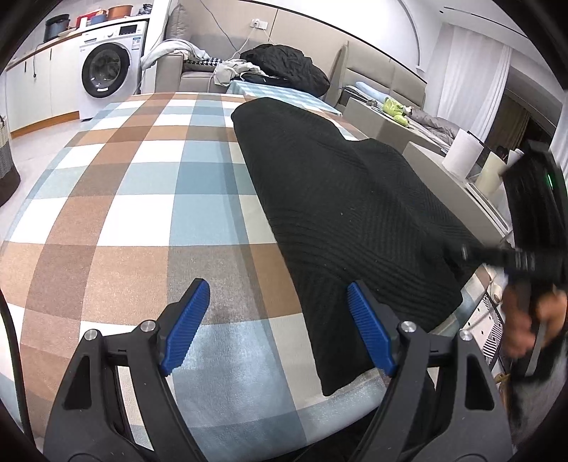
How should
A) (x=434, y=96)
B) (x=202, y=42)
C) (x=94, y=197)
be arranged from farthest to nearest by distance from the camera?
(x=434, y=96), (x=202, y=42), (x=94, y=197)

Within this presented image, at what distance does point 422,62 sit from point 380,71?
116.3cm

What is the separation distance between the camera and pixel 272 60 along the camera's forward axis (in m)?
1.510

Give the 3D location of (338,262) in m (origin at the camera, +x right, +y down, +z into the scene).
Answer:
(0.041, 0.027, 0.143)

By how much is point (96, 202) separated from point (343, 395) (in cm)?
27.6

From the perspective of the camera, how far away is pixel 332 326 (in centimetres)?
11.8

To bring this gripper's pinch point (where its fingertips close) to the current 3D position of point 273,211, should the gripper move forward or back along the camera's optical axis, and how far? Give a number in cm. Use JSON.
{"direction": "forward", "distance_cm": 4.8}

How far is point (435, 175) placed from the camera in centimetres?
44.6

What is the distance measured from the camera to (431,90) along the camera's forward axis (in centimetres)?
273.8

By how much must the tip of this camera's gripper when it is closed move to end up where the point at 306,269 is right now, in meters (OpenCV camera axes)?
(0.019, -0.004, 0.011)

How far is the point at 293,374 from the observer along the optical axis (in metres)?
0.116

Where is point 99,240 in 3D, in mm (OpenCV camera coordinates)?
(-154, 15, 142)

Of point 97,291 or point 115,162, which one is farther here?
point 115,162

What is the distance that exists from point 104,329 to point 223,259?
109 millimetres

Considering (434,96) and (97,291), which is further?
(434,96)

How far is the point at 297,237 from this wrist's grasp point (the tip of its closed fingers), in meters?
0.038

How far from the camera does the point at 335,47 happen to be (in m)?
2.208

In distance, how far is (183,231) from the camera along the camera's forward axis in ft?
0.580

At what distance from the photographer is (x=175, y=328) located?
7.1cm

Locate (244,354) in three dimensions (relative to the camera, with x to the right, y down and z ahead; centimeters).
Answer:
(-2.1, 8.3, 11.9)

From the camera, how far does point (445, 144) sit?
5.922 feet

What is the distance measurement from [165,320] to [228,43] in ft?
8.247

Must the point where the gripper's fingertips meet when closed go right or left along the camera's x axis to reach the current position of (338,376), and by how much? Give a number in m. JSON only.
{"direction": "right", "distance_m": 0.037}

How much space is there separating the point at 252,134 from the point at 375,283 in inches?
8.63

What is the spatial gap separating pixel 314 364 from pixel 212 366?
0.067 meters

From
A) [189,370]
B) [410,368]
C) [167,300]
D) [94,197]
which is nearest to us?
[410,368]

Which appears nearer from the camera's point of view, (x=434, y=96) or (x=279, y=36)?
(x=279, y=36)
